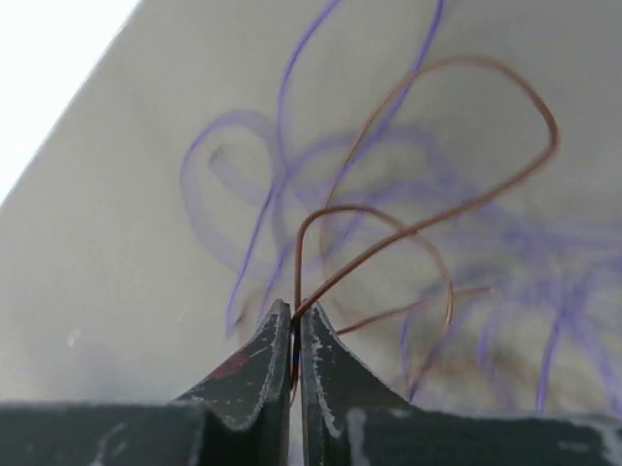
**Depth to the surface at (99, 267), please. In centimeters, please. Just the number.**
33.1

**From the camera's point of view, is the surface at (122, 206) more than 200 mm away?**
Yes.

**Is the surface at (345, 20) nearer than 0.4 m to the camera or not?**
Yes.

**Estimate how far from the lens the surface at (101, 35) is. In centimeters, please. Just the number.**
26.8

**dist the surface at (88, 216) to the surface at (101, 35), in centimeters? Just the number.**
11.6

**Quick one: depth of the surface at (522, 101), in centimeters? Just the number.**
16.0

